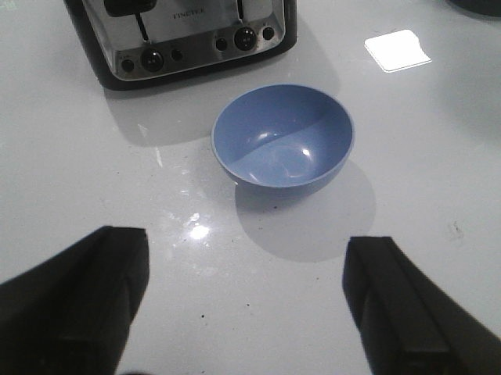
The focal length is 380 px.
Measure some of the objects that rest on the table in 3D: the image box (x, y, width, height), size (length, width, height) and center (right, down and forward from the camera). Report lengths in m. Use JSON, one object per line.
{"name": "blue bowl", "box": [211, 84, 143, 114], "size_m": [0.135, 0.129, 0.058], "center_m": [0.031, -0.038, 0.383]}

